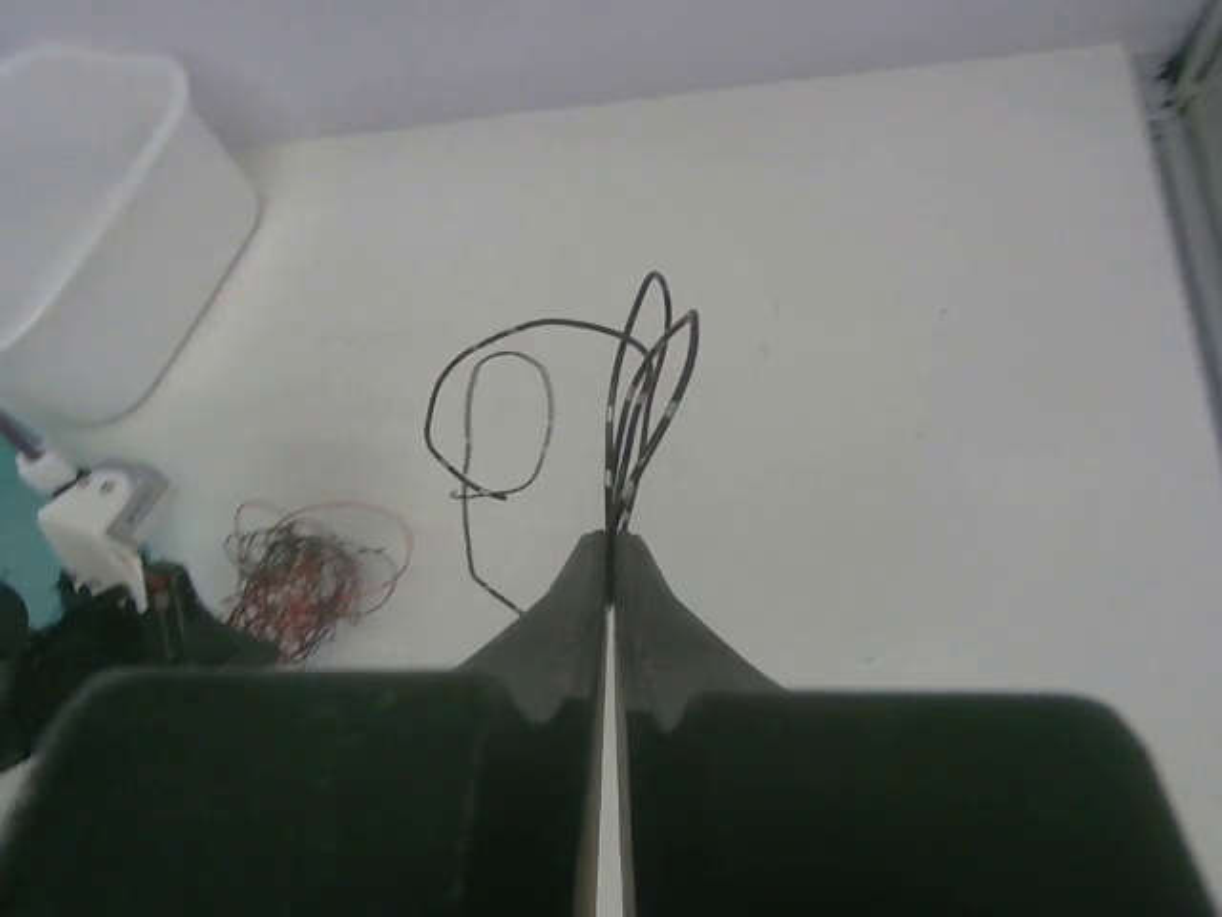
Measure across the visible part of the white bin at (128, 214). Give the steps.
True span ≈ 33.4 cm
Opposite edges: (128, 56), (128, 407)
Span in the image = 407 − 56 = 351 px
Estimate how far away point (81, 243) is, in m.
0.579
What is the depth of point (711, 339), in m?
0.594
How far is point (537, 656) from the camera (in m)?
0.085
